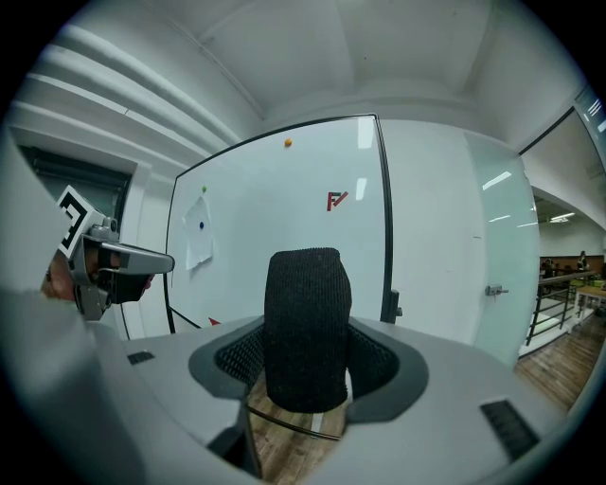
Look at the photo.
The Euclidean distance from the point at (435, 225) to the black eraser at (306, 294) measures 1256 mm.
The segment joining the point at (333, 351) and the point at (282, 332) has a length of 36 mm.
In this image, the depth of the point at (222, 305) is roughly 513 mm.
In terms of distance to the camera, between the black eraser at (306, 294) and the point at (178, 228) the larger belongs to the point at (178, 228).
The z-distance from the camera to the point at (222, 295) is 516 mm.
